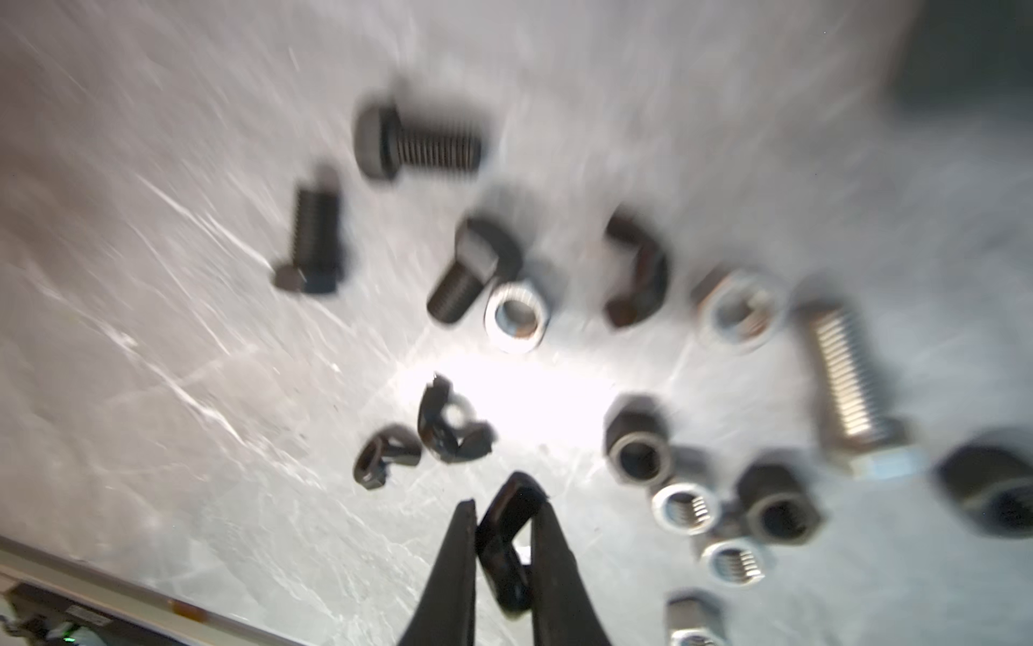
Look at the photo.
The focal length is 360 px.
To list the black hex nut seen at (783, 519) ahead of the silver nut seen at (518, 310) when naming things across the image from one edge to the other, which edge, right or left, do you begin at?
Answer:
right
If the silver nut seen at (518, 310) were pulled directly toward the black hex nut seen at (783, 519), would it move to the left or right in the image?
Answer:
right
